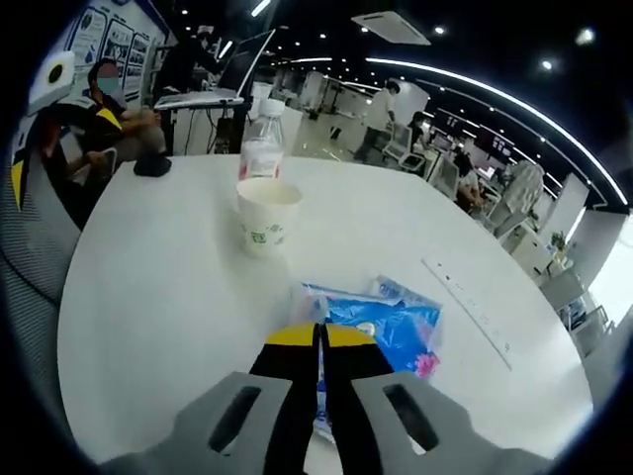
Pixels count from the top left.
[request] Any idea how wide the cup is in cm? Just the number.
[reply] 6.2
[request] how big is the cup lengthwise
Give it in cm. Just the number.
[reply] 9.4
